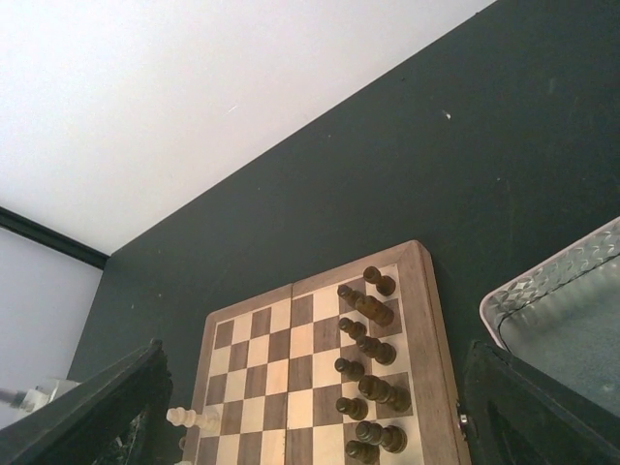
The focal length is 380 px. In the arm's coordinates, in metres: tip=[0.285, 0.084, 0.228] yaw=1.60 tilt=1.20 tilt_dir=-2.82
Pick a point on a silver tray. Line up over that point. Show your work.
Silver tray: pixel (554, 317)
Where the gripper would land: (525, 456)
Offset right in the picture ≈ 0.043 m
Offset up in the picture ≈ 0.081 m
Picture right, in the arm's axes = (cos(yaw), sin(yaw)) = (cos(1.60), sin(1.60)) = (-0.029, 1.000)
Picture up, in the arm's axes = (-sin(yaw), cos(yaw)) = (-1.000, -0.029)
Move = offset right × picture right + offset up × picture up = 0.043 × (-0.029, 1.000) + 0.081 × (-1.000, -0.029) = (-0.082, 0.041) m
Goal = tip + move = (0.285, 0.084) + (-0.082, 0.041) = (0.203, 0.125) m
Distance to move = √((-0.082)² + 0.041²) = 0.092 m
Lined up before moving (within 0.02 m)? 0.092 ≥ 0.02, so no
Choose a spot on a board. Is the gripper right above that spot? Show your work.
Board: pixel (267, 377)
Where the gripper would land: (525, 456)
Offset right in the picture ≈ -0.204 m
Offset up in the picture ≈ 0.079 m
Picture right, in the arm's axes = (cos(yaw), sin(yaw)) = (cos(1.60), sin(1.60)) = (-0.029, 1.000)
Picture up, in the arm's axes = (-sin(yaw), cos(yaw)) = (-1.000, -0.029)
Move = offset right × picture right + offset up × picture up = -0.204 × (-0.029, 1.000) + 0.079 × (-1.000, -0.029) = (-0.073, -0.206) m
Goal = tip + move = (0.285, 0.084) + (-0.073, -0.206) = (0.212, -0.122) m
Distance to move = √((-0.073)² + (-0.206)²) = 0.219 m
Lined up (within 0.02 m)? 0.219 ≥ 0.02, so no
